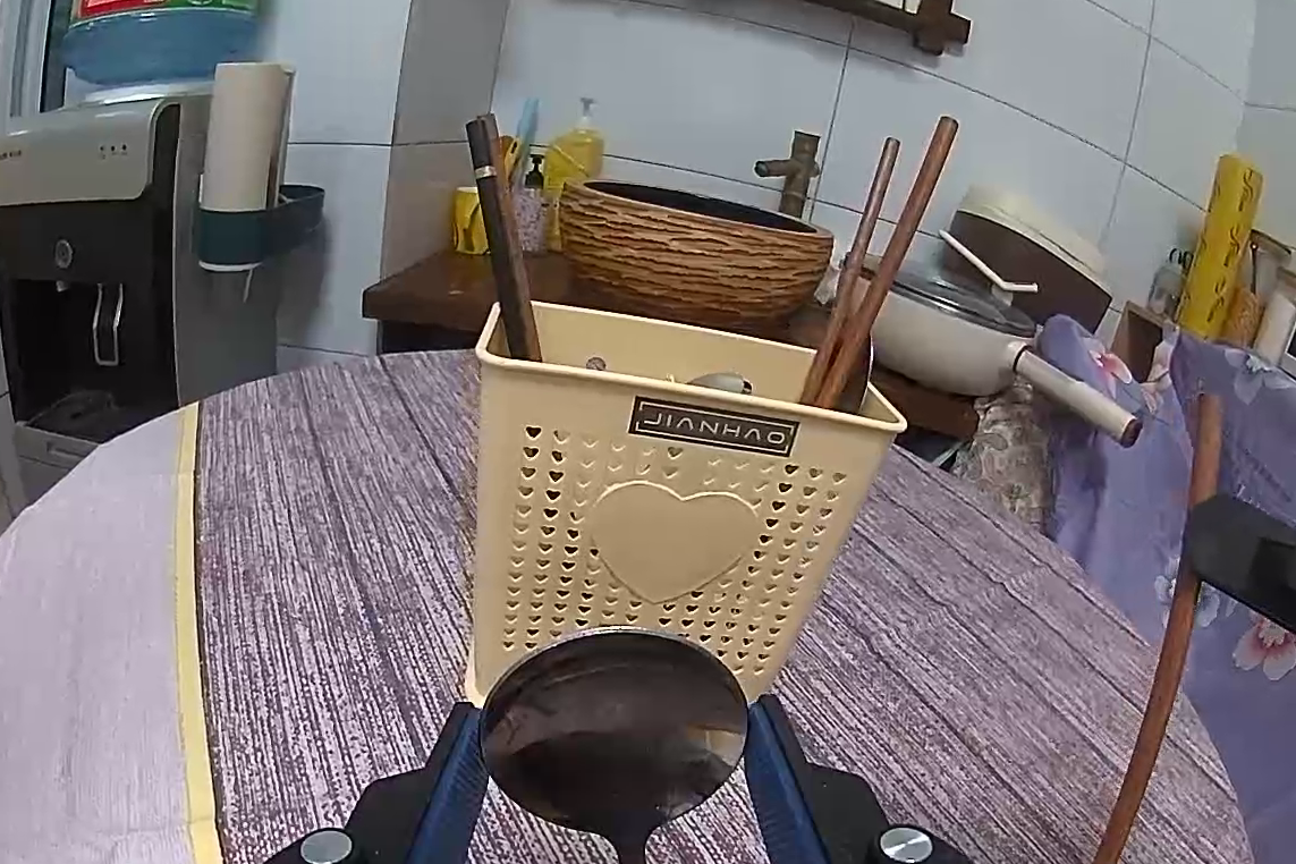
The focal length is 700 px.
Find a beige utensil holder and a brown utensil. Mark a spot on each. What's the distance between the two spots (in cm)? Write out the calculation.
Beige utensil holder: at (635, 494), depth: about 22.2 cm
Brown utensil: at (484, 136), depth: about 21.9 cm
Offset across the image: about 14.2 cm
Depth offset = 22.2 - 21.9 = 0.3 cm
Straight-line distance = sqrt(offset across the image^2 + depth offset^2) = sqrt(14.2^2 + 0.3^2) = 14.2 cm
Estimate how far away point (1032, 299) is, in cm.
85.2
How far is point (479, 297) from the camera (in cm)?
80.6
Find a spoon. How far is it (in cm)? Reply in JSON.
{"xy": [610, 735], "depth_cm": 11.1}
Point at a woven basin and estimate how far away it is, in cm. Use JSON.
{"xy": [699, 259], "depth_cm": 76.2}
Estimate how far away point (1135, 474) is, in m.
0.727
